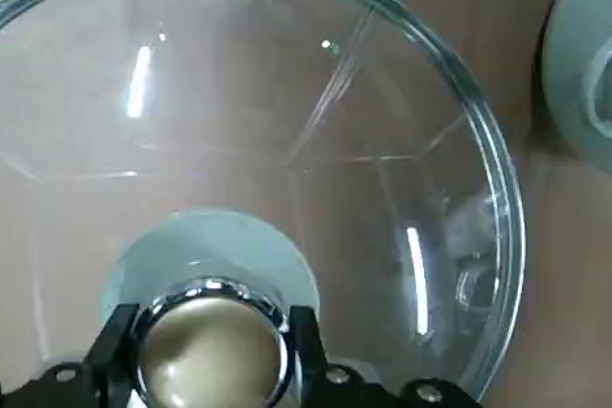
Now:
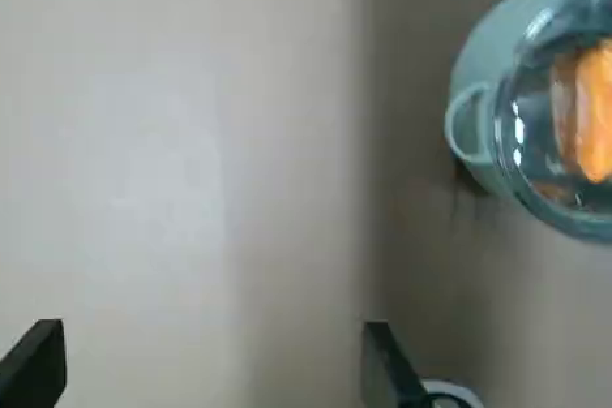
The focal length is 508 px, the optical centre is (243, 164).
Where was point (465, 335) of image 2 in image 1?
hidden
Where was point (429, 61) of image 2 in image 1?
out of view
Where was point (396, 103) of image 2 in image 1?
[468, 40]
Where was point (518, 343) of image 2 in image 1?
[574, 323]
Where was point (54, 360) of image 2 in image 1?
on the gripper
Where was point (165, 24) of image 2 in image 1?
out of view
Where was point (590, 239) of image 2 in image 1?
out of view
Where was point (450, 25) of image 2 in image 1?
out of view
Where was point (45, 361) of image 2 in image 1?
on the gripper
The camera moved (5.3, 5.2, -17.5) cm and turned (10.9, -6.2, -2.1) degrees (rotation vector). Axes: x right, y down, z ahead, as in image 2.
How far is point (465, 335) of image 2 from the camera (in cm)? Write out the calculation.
Match in image 1: hidden, so can't triangulate
Depth by eye ≈ 61.9 cm
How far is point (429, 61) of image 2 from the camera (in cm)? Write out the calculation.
Match in image 1: out of view, so can't triangulate
Depth by eye ≈ 54.9 cm
